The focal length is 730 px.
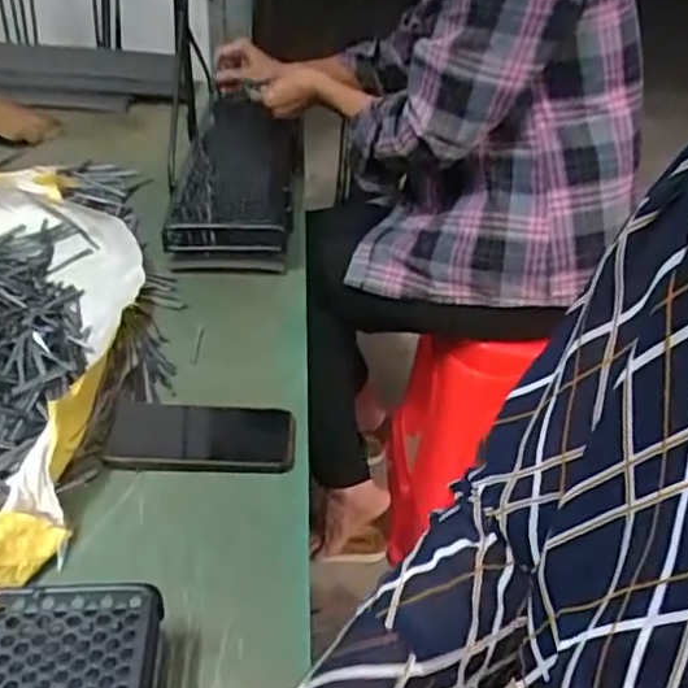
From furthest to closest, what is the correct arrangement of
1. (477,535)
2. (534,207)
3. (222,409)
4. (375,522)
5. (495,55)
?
(375,522), (534,207), (495,55), (222,409), (477,535)

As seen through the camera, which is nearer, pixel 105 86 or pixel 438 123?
pixel 438 123

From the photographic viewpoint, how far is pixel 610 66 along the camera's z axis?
2.995 feet

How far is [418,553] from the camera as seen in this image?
0.388m

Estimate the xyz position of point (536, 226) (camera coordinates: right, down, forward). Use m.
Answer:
(0.248, -0.151, 0.950)

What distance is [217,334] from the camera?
812 millimetres

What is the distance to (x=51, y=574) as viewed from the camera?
0.537 meters

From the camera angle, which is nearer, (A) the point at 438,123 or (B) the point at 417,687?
(B) the point at 417,687

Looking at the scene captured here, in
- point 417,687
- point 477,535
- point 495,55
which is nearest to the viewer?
point 417,687

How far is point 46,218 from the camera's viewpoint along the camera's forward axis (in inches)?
39.15

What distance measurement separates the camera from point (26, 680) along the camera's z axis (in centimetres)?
40.6

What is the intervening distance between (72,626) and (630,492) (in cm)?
33.4

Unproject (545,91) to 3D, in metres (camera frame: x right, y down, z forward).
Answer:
(0.256, -0.320, 0.938)

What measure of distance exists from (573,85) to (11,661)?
904mm

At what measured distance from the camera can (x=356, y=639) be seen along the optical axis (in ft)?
1.151

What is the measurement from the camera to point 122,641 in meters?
0.429

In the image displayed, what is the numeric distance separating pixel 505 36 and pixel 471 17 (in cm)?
5.0

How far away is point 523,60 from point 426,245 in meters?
0.268

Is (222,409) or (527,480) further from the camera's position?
(222,409)

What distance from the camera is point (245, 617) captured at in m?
0.521

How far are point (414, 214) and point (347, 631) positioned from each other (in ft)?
2.668

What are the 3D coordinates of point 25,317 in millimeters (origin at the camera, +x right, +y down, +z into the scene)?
(-331, -28, 757)

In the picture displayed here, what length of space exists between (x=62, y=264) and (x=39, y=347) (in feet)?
0.660
